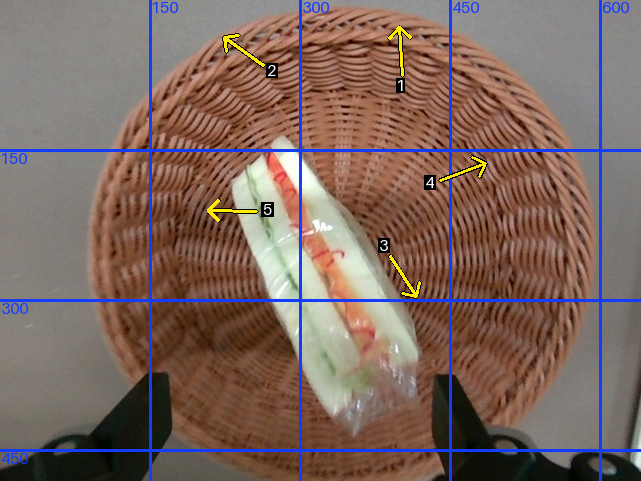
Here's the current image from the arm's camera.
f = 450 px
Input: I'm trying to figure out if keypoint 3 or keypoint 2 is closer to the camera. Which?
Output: keypoint 2
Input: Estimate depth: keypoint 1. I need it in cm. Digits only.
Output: 22.2
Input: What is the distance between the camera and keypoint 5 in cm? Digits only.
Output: 29.3
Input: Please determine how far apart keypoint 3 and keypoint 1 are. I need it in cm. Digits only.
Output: 16.9
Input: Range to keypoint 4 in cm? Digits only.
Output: 27.7
